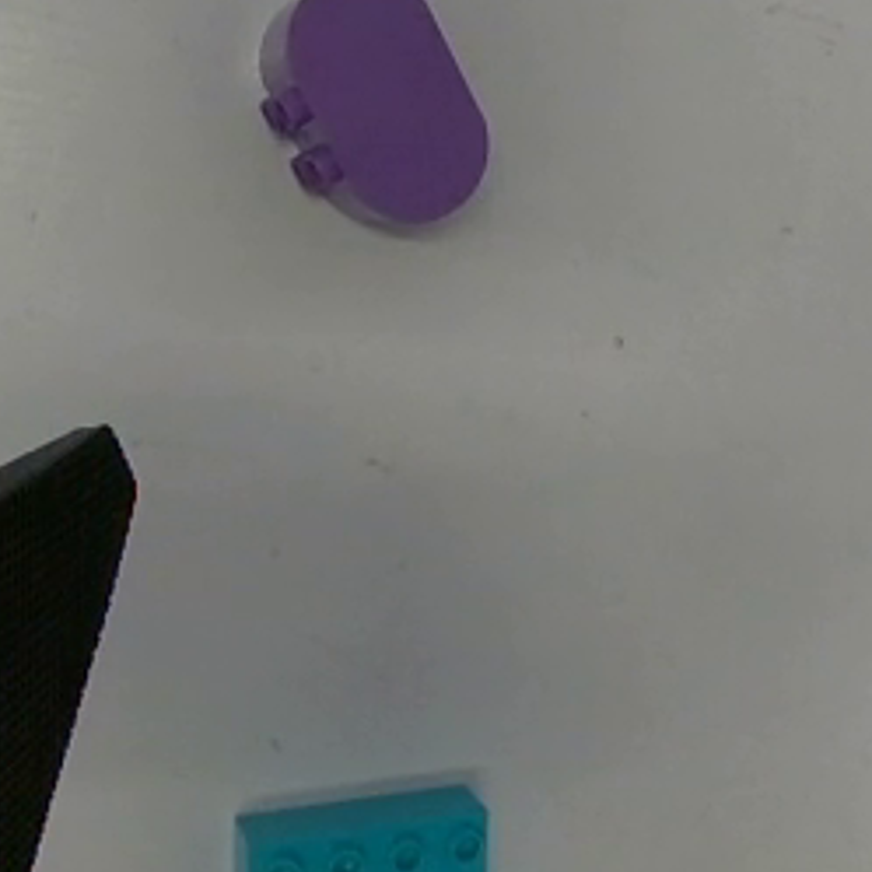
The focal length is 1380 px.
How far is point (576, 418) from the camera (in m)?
0.38
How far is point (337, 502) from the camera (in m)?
0.35
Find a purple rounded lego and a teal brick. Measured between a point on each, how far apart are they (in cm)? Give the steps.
Purple rounded lego: at (376, 110), depth ≈ 32.5 cm
Teal brick: at (369, 870), depth ≈ 34.4 cm
Gap in the image plane ≈ 18.9 cm
Depth gap = 34.4 - 32.5 = 1.9 cm
Straight-line distance = sqrt(gap in the image plane^2 + depth gap^2) = sqrt(18.9^2 + 1.9^2) = 19.0 cm
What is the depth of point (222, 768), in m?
0.35
